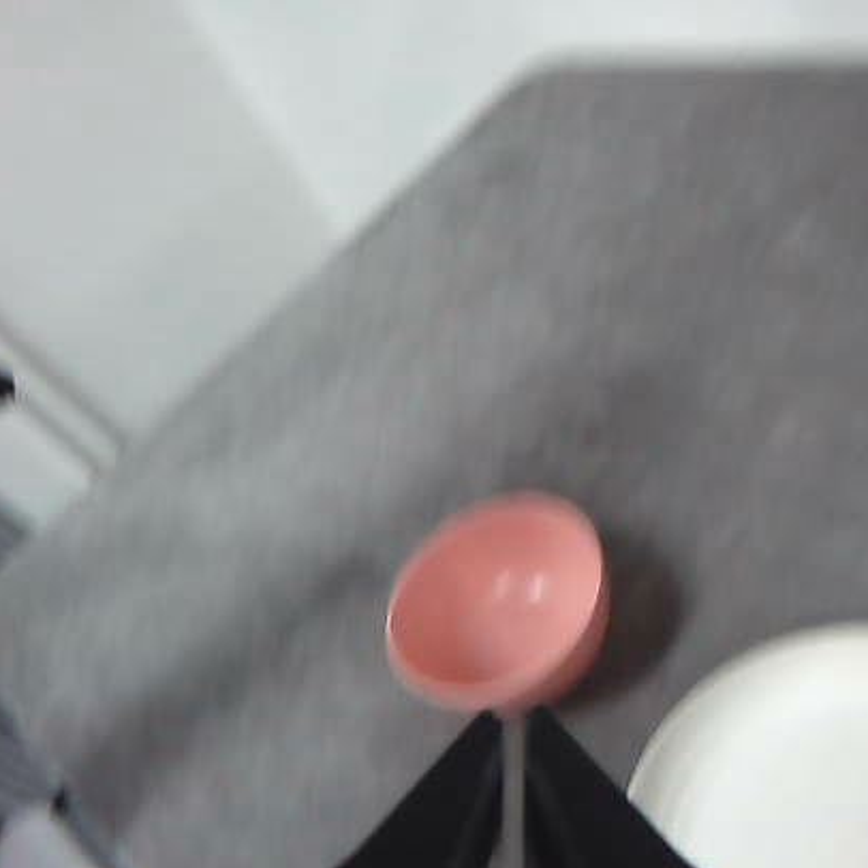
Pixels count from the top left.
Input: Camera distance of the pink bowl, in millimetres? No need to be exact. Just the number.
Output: 536
